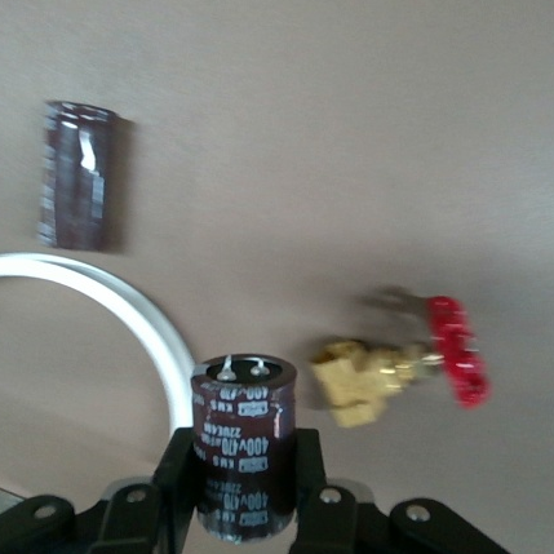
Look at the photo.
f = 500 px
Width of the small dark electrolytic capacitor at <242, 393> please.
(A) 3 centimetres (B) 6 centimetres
(A) 3 centimetres
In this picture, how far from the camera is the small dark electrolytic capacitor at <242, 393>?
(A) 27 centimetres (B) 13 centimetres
(B) 13 centimetres
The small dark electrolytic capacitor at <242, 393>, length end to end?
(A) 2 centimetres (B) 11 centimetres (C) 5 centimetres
(C) 5 centimetres
